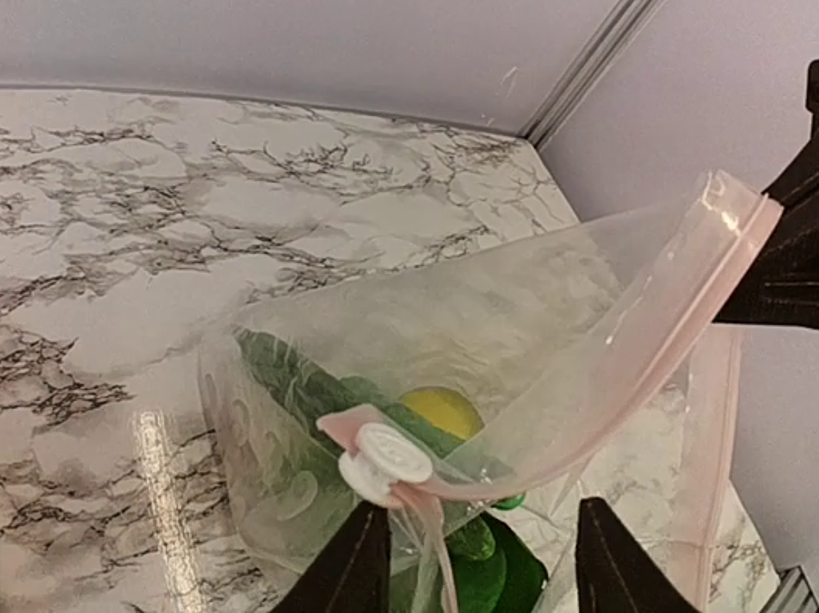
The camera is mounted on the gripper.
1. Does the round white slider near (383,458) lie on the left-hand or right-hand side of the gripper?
left
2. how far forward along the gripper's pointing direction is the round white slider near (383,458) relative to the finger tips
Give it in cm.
0.6 cm
